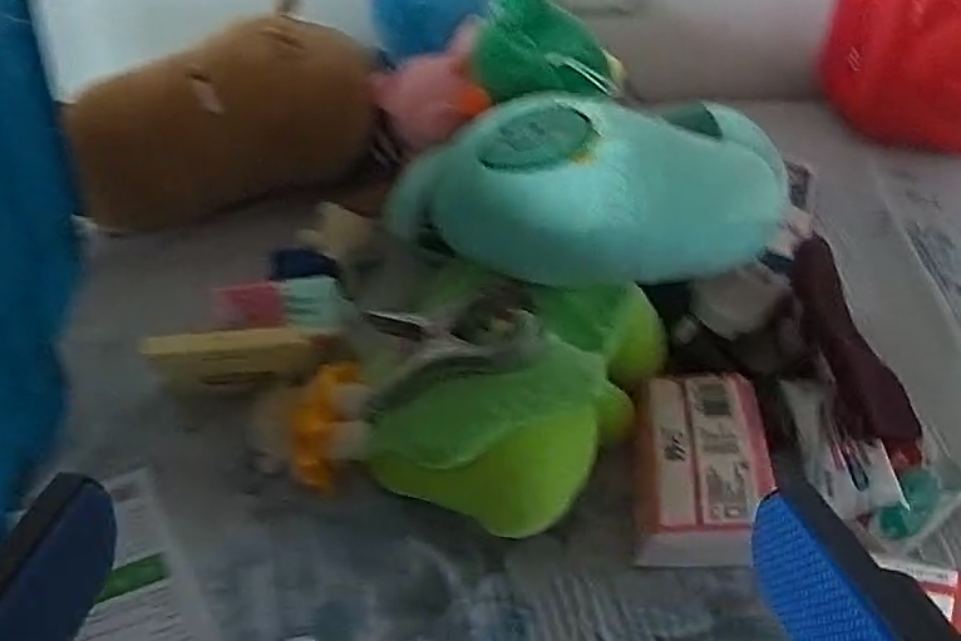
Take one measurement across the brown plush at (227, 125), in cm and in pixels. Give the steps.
Real size ≈ 14.6 cm
Edge pixels: (206, 37), (247, 204)
Apparent size = sqrt((247 - 206)^2 + (204 - 37)^2) = 172 px
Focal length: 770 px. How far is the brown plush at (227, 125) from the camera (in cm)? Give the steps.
Depth = focal length * real size / apparent size = 770 * 14.6 / 172 = 65.4 cm
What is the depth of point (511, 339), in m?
0.406
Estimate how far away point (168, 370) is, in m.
0.459
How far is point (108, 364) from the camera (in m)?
0.536
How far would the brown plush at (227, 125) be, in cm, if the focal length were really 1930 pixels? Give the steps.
Depth = focal length * real size / apparent size = 1930 * 14.6 / 172 = 163.8 cm
